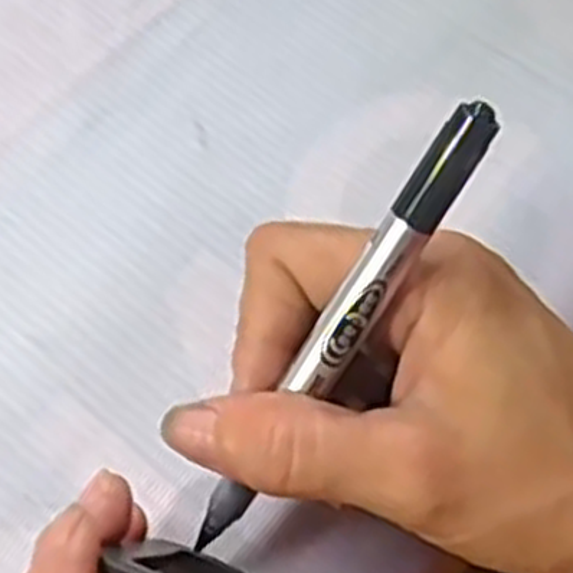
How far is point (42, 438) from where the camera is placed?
28.2 cm

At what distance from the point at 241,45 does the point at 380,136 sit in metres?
0.054

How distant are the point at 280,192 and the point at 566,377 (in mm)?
118

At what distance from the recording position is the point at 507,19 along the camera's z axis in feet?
1.148

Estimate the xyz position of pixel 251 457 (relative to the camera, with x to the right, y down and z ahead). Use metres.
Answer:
(-0.007, 0.035, 0.227)

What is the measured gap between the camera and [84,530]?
214 mm

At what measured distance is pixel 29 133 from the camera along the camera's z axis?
1.052ft

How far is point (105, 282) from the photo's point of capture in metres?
0.302

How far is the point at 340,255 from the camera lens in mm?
234

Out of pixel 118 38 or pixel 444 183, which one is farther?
pixel 118 38

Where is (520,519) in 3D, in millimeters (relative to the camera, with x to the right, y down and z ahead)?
(47, 47, 222)

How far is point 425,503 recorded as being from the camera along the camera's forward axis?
221 mm

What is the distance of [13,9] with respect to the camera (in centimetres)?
34.0

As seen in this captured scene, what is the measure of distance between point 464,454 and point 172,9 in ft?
0.614

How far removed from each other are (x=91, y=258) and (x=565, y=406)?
0.142m

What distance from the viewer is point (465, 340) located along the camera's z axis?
22.6cm

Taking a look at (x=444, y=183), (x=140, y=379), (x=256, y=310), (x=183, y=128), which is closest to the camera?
(x=444, y=183)

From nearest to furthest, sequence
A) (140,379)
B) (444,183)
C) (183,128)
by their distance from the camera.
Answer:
(444,183), (140,379), (183,128)

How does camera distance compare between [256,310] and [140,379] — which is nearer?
[256,310]

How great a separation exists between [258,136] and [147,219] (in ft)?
0.143

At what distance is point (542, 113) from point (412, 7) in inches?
2.20

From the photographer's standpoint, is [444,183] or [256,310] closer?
[444,183]

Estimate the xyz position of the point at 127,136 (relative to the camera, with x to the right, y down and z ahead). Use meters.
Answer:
(-0.048, -0.046, 0.323)
